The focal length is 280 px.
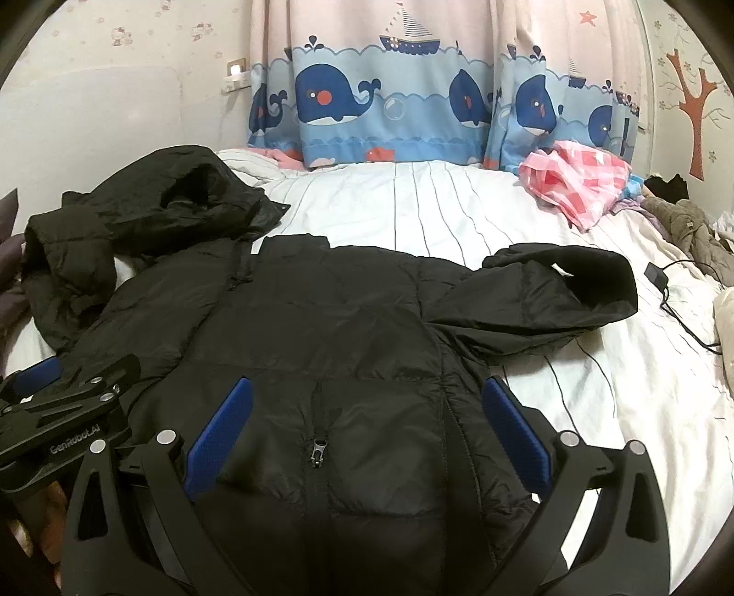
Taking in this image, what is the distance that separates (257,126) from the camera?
0.862 meters

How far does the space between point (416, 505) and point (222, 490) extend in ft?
0.351

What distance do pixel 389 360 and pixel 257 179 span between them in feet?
2.583

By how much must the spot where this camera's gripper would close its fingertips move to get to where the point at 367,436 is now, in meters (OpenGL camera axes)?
(0.000, -0.041, -0.017)

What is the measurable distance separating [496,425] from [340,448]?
88 mm

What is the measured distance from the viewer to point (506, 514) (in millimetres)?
101

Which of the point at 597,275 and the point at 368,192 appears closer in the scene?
the point at 597,275

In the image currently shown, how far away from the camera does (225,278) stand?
1.136ft

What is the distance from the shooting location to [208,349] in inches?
8.62

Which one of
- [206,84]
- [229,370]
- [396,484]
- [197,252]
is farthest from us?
[206,84]

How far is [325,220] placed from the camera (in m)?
0.578

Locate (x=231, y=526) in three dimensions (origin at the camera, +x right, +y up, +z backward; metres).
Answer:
(-0.071, -0.121, -0.101)

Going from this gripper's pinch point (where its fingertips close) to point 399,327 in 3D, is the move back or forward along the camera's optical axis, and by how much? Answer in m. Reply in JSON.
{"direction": "forward", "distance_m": 0.092}

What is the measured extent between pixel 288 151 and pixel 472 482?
3.507ft

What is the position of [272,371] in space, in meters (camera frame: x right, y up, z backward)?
(-0.069, -0.053, -0.197)

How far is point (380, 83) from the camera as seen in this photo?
0.733 meters

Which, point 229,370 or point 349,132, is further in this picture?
point 349,132

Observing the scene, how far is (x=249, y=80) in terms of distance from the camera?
2.657 ft

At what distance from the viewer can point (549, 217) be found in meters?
0.525

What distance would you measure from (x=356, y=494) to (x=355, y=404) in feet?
0.186

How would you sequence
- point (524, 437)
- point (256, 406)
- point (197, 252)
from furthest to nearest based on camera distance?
point (197, 252), point (256, 406), point (524, 437)

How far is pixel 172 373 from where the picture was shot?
18.4 centimetres

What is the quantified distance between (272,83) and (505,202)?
2.854 ft

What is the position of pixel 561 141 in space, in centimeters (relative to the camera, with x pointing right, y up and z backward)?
(67.2, 54.0, -68.1)

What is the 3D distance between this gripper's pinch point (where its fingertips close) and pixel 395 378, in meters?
0.062

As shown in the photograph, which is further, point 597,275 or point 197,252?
point 197,252

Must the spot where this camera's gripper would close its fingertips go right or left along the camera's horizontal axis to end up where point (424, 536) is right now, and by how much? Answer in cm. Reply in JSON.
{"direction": "right", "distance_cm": 2.8}
